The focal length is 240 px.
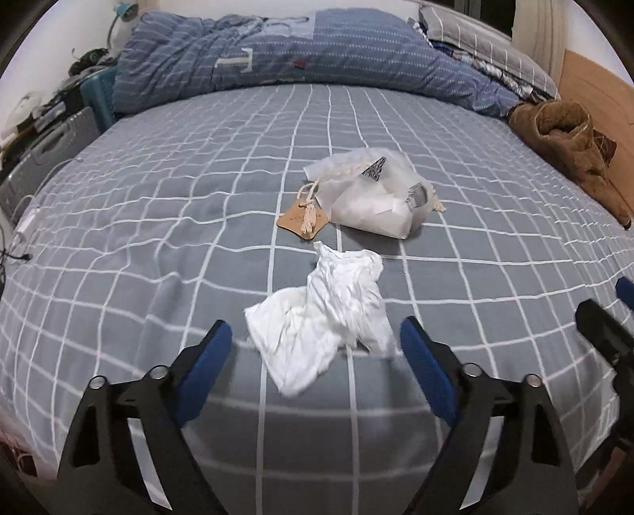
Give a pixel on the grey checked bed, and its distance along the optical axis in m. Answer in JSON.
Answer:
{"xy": [158, 237], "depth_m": 0.184}

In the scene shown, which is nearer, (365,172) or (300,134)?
(365,172)

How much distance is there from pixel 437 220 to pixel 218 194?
211 millimetres

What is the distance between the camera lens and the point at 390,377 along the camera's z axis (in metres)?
0.123

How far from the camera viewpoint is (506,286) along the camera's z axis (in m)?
0.158

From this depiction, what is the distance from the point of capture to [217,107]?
1.591ft

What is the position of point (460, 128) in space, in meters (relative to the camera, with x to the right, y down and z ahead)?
(0.334, -0.302, 0.425)

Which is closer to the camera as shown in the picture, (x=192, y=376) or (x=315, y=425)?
(x=192, y=376)

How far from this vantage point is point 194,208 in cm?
21.1

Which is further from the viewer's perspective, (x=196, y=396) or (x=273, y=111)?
(x=273, y=111)

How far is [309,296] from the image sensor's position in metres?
0.131

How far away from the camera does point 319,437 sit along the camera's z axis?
0.329 feet

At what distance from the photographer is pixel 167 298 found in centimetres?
14.3

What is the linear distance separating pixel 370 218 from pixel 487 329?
4.68 inches

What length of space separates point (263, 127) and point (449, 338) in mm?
389

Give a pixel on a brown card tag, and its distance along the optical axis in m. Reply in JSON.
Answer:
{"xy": [298, 221], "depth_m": 0.191}

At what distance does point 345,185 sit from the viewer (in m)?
0.184

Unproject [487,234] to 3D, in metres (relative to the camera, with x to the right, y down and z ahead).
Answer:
(0.169, -0.025, 0.194)

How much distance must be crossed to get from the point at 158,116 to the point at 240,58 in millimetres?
303

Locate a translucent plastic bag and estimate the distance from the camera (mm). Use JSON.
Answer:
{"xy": [375, 197], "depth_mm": 168}
